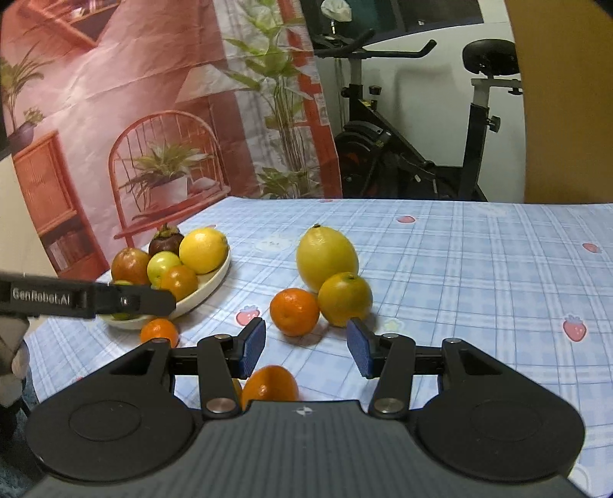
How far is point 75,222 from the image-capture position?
730 mm

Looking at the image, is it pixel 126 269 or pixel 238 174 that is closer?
pixel 126 269

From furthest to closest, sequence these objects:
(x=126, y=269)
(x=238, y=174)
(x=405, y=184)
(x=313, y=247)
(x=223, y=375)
(x=405, y=184), (x=238, y=174), (x=126, y=269), (x=313, y=247), (x=223, y=375)

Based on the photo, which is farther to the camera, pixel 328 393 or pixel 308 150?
pixel 308 150

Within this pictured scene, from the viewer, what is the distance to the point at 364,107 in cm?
108.7

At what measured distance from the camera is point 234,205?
0.62 meters

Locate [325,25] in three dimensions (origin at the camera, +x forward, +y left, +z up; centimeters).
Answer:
(132.6, -13.3, 139.7)

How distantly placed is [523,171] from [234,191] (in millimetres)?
1171

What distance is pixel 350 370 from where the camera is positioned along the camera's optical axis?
0.621 feet

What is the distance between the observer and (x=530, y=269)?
22.4 cm

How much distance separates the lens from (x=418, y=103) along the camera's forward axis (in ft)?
3.76

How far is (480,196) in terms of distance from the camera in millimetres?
877

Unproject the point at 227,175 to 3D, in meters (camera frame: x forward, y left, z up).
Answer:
(1.009, 0.286, 0.295)

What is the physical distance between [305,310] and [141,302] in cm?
12.0

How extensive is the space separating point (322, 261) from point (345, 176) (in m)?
1.19

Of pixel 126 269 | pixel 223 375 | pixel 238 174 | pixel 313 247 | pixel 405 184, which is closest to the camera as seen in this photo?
pixel 223 375

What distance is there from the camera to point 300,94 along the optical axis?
1045 mm

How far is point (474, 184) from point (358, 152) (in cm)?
55.4

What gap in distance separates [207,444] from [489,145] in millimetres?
1304

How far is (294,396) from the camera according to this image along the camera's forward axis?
0.16 metres

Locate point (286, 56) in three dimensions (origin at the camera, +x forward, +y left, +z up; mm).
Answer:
(954, 72, 801)

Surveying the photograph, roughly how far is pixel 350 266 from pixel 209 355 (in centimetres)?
18.5

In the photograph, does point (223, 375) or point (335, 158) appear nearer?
point (223, 375)
